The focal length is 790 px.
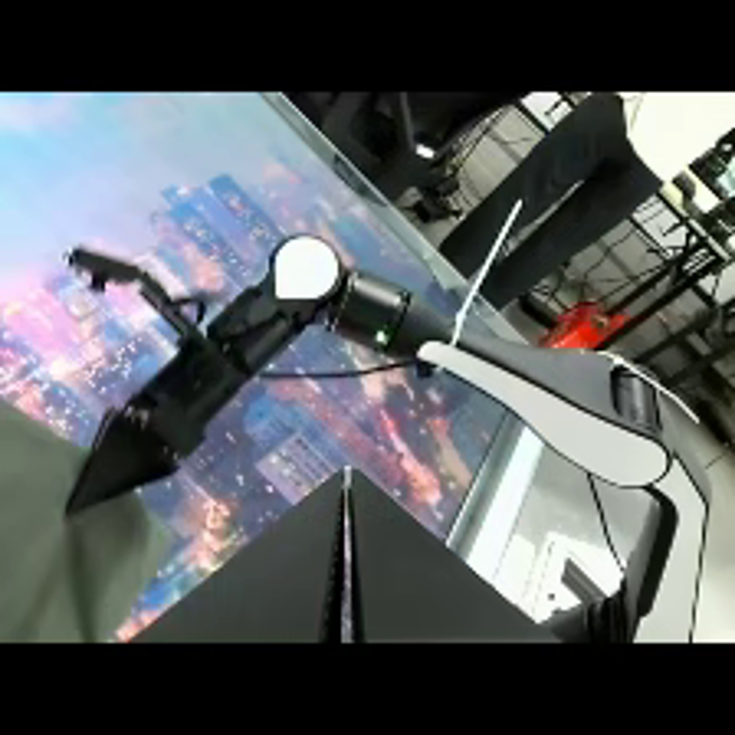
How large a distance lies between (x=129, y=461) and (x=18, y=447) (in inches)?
3.80

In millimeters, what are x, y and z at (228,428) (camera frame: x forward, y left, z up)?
(761, 111, -47)

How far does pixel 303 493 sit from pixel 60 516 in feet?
0.82

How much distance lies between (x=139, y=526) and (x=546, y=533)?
0.56m

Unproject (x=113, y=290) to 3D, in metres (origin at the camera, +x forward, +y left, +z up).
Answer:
(0.766, 0.223, 0.087)

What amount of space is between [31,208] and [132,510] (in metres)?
0.32

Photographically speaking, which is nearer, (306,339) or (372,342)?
(372,342)

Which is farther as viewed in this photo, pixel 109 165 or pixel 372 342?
pixel 109 165

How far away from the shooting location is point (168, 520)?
26.13 inches

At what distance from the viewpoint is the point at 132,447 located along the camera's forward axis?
57.3cm

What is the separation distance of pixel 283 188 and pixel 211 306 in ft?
0.93

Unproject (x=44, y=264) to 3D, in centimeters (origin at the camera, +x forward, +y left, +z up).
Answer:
(73.0, 27.7, 10.7)

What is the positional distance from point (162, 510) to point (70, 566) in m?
0.10

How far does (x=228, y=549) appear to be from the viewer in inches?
26.95

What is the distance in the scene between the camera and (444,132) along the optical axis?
6.448 feet

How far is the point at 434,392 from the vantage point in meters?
1.01

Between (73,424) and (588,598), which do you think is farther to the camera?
(588,598)

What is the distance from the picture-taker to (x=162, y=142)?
3.110 ft

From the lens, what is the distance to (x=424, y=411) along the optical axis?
97.3 centimetres

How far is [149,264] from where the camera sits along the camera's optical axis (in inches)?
32.19

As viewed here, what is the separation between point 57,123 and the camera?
0.85 m
